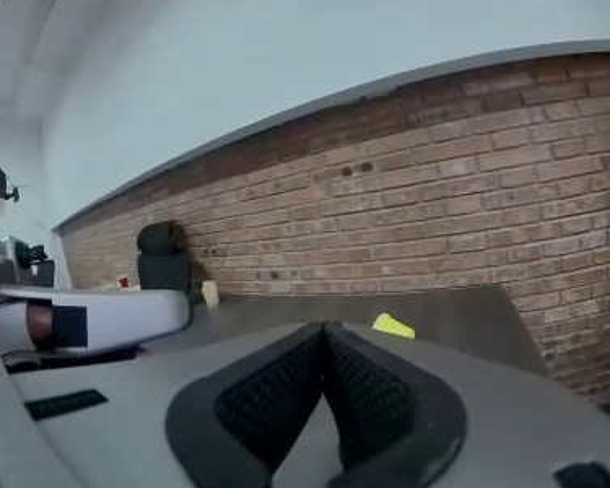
point (127, 301) camera depth (inches) = 4.6
measured depth of point (404, 17) (inches) = 17.8
depth of point (130, 124) (inches) = 43.2
range to point (171, 85) (inches) = 35.0
depth offset point (321, 223) relative to point (370, 87) (inches) = 11.0
point (197, 93) z-depth (inches) = 32.6
